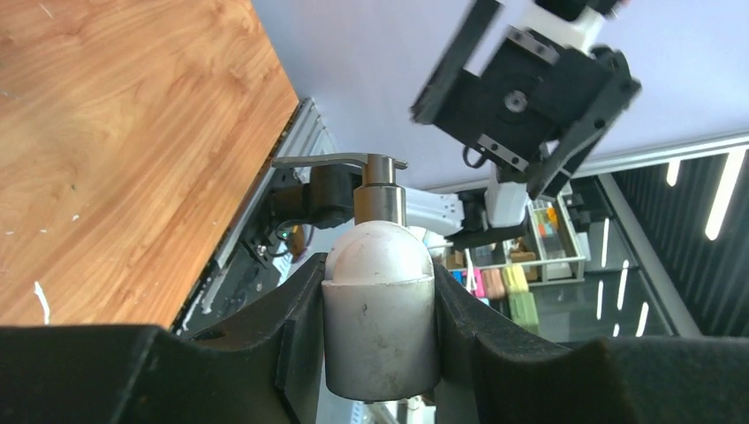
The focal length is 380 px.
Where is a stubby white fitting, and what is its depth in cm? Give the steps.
Location: (378, 284)
Opposite edges: (374, 221), (384, 399)
Size in the image = √((384 − 374)² + (399 − 221)²) = 178 px
Real size ≈ 5.4 cm
Depth = focal length × real size ÷ size in the image = 380 × 5.4 ÷ 178 = 11.5 cm
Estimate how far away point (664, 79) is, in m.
0.69
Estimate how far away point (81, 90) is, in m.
0.34
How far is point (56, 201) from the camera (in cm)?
30.2
